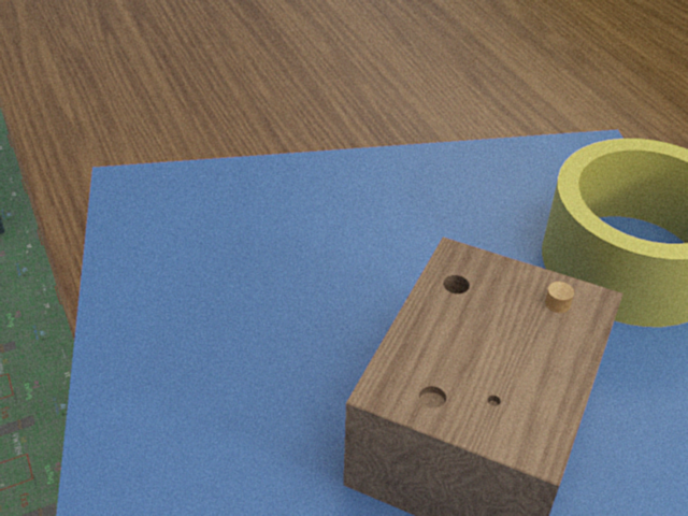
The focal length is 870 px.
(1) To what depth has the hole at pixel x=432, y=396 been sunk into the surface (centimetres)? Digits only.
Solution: 0.4
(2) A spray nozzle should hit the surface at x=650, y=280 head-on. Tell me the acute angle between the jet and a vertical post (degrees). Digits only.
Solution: 90
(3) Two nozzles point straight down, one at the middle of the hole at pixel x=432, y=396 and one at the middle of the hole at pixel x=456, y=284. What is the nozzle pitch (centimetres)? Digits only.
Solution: 6.3
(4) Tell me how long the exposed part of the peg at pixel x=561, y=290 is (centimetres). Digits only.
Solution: 0.8
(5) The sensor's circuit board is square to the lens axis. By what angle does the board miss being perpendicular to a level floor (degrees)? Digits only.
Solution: 43
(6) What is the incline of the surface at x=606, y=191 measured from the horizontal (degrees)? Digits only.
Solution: 90
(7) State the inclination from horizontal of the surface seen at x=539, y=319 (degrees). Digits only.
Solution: 0
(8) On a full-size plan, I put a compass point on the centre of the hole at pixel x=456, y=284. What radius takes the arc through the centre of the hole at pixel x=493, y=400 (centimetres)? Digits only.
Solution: 6.4
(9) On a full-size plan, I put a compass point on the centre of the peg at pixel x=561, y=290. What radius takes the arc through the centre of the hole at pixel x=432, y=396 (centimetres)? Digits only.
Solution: 7.7
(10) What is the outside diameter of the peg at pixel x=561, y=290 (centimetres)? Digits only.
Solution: 1.1
